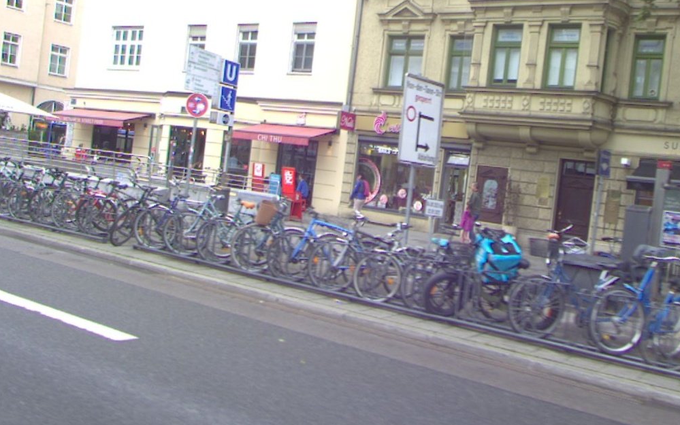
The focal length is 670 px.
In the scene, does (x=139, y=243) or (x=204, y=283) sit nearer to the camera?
(x=204, y=283)

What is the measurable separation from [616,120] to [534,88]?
8.08 feet

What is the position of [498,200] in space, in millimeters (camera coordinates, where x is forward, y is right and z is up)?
(20626, 4939, 340)

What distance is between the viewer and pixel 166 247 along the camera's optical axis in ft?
35.9

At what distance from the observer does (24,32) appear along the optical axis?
49012 mm

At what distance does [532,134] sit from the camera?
19178 millimetres

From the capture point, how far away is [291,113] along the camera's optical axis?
83.0ft

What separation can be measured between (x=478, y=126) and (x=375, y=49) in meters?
5.35

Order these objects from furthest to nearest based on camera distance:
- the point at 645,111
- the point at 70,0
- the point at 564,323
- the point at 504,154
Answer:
1. the point at 70,0
2. the point at 504,154
3. the point at 645,111
4. the point at 564,323

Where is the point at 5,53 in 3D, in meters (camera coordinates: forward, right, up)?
(48.70, -23.75, 10.95)

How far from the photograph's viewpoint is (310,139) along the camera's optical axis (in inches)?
892

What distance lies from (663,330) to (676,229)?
5968 mm

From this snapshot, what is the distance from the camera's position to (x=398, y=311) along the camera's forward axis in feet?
27.4

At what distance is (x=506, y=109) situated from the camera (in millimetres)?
19323

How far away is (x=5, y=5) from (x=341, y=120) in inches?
1422

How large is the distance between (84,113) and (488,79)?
19.5 m

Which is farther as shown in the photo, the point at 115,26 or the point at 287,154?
the point at 115,26

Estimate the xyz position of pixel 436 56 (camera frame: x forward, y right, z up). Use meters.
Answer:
(21.98, 3.21, 4.96)

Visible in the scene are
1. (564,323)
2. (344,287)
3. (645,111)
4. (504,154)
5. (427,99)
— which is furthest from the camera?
(504,154)

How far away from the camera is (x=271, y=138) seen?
77.5ft

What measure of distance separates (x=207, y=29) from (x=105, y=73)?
647 centimetres

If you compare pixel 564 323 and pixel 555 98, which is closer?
pixel 564 323

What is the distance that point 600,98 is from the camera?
59.5 ft
